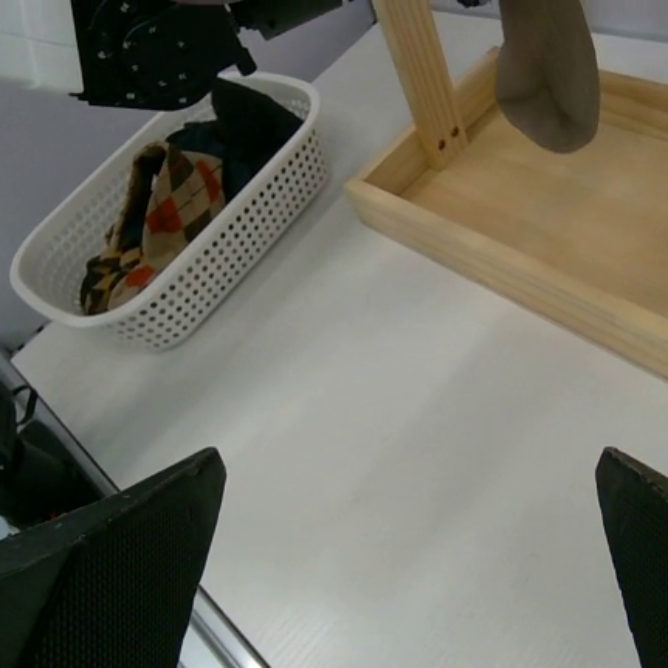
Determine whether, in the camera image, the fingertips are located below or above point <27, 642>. In the camera image, the fingertips are above point <27, 642>.
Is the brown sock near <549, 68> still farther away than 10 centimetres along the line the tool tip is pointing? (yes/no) yes
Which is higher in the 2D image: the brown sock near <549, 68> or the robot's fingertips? The brown sock near <549, 68> is higher in the 2D image.
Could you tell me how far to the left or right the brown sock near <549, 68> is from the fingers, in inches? Approximately 3.1 inches right.
